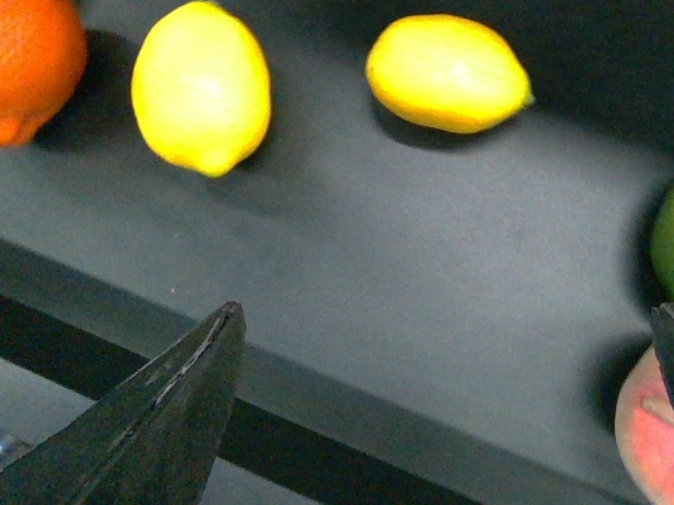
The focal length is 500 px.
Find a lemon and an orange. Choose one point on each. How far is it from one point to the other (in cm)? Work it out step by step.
Lemon: at (199, 77), depth: about 24.0 cm
Orange: at (43, 38), depth: about 25.1 cm
Difference in the image plane: about 8.7 cm
Depth difference = 25.1 - 24.0 = 1.1 cm
Total distance = sqrt(difference in the image plane^2 + depth difference^2) = sqrt(8.7^2 + 1.1^2) = 8.8 cm
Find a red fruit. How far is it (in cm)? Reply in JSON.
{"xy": [653, 472], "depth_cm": 20.1}
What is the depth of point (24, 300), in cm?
27.8
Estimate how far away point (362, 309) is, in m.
0.269
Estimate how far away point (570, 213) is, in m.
0.272
